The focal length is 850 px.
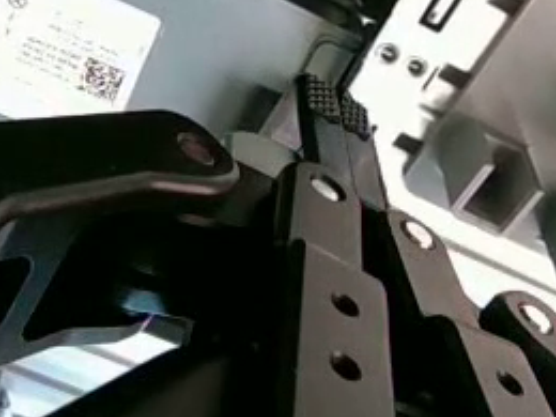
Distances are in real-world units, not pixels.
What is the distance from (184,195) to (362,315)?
0.03 metres

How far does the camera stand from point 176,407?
80mm

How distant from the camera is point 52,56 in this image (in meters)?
0.21

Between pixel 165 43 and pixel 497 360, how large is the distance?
132mm

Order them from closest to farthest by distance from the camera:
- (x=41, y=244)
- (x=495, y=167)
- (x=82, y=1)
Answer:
1. (x=41, y=244)
2. (x=82, y=1)
3. (x=495, y=167)

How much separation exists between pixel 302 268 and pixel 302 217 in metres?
0.02

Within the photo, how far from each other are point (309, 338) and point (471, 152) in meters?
0.30

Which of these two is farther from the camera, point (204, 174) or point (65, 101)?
point (65, 101)

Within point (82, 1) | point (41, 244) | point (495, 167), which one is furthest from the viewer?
point (495, 167)

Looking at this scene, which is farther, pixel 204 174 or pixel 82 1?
pixel 82 1

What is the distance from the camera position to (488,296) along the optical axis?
1.483 feet

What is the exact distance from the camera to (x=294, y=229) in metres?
0.11

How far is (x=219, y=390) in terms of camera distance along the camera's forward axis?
85 mm

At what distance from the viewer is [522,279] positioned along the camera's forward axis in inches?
17.61

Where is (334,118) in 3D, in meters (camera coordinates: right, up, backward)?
(0.011, 0.017, -0.159)

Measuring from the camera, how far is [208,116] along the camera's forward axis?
21.7 cm

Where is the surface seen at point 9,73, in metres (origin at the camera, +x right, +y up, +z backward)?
(-0.068, 0.034, -0.212)

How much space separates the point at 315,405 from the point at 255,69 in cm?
14.2

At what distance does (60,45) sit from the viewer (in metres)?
0.21

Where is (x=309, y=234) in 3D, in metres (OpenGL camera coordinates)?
(0.004, -0.003, -0.112)

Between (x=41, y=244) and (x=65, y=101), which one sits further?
(x=65, y=101)

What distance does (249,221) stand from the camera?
117 millimetres

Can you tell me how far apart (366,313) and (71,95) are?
140mm
